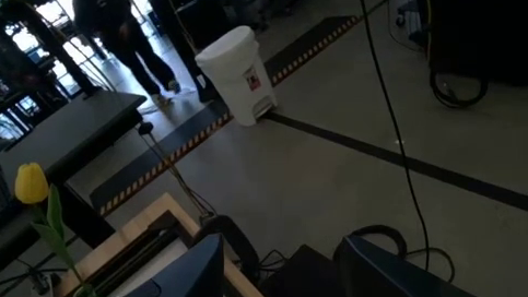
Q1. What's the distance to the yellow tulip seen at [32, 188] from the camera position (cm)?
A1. It's 40.4 centimetres away.

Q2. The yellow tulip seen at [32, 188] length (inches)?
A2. Around 1.8 inches long.

